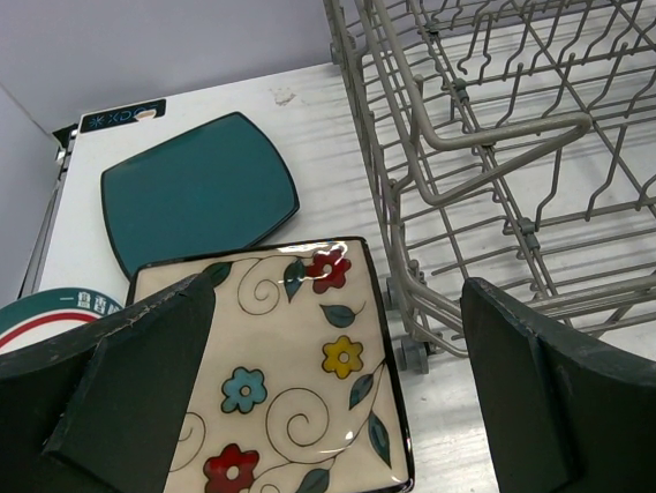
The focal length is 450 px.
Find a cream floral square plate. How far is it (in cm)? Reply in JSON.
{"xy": [296, 421], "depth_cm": 32.9}
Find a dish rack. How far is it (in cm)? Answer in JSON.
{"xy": [540, 106], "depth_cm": 48.6}
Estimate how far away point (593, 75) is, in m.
0.504
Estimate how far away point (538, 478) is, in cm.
8.7
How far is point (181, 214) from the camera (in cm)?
44.8
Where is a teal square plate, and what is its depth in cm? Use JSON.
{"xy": [212, 189], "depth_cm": 46.1}
